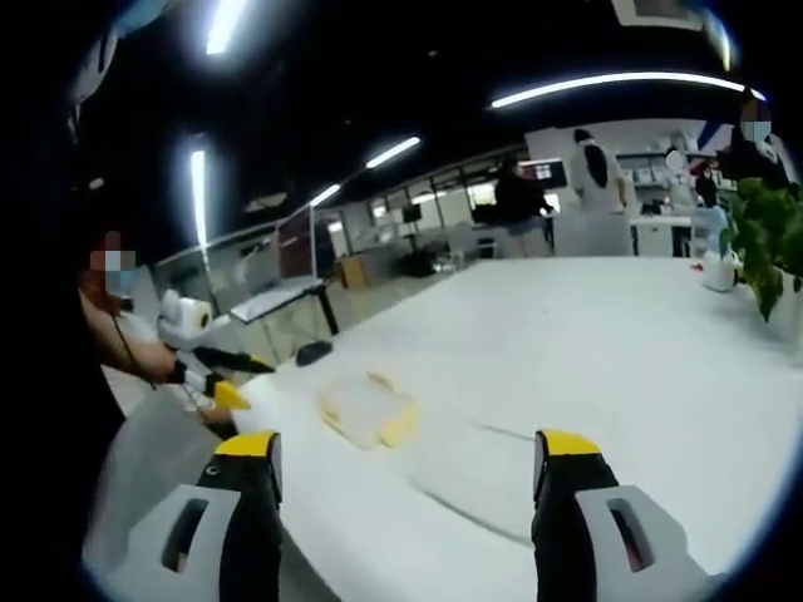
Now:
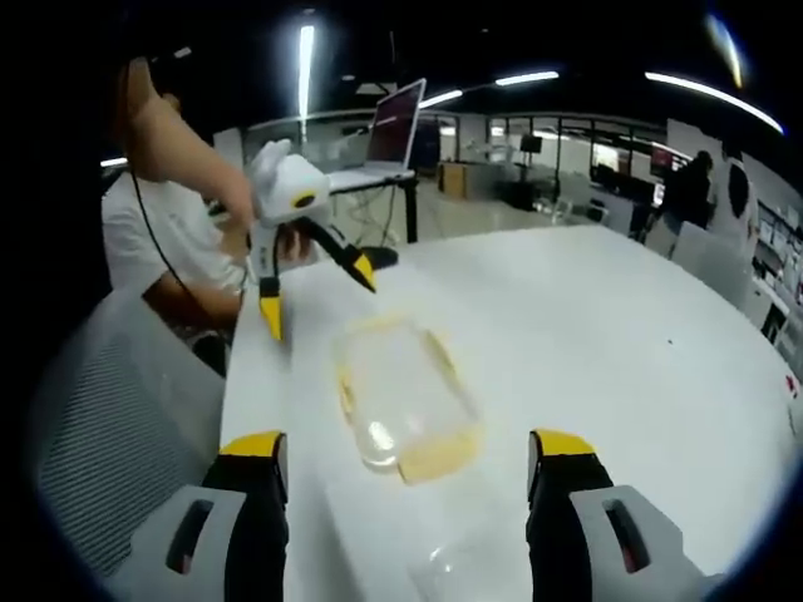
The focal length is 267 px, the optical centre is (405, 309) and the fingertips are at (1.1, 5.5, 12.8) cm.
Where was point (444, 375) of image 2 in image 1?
[390, 392]
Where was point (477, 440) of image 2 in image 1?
[419, 413]
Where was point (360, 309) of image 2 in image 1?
[321, 381]
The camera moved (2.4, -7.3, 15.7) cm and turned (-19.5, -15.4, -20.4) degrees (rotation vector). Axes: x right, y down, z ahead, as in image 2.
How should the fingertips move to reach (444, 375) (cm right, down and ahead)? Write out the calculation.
In image 1: (390, 392)
Lens distortion: small
With the camera's turn undone = (390, 392) rotated by (19.5, 15.4, 20.4) degrees = (449, 303)
Parallax in y = 303 - 375 = -72 px
Pixels from centre = 303 - 309 = -6 px
Depth = (focal length * move down - pixels from centre * move ahead) / parallax = (267 * (-7.3) - (-6) * 15.7) / (-72) = (-1949.1 - (-94.2)) / (-72) = -1854.9 / (-72) = 25.8 cm
Right of the camera ≈ 3.9 cm
Down from the camera ≈ 6.6 cm
Offset = (right, down, depth) - fingertips = (3.9, 6.6, 25.8) - (1.1, 5.5, 12.8) = (2.8, 1.1, 13.0) cm
Between the fingers? no
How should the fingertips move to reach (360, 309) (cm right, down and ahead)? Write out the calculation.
In image 1: (321, 381)
Lens distortion: too large to triangulate
Estimated depth ≈ 36.8 cm
Right of the camera = (x - centre x) * depth / focal length = (360 - 405) * 36.8 / 267 = -6.2 cm
Down from the camera = (y - centre y) * depth / focal length = (309 - 309) * 36.8 / 267 = 0.0 cm
Offset = (right, down, depth) - fingertips = (-6.2, 0.0, 36.8) - (1.1, 5.5, 12.8) = (-7.3, -5.5, 24.0) cm
Between the fingers? no
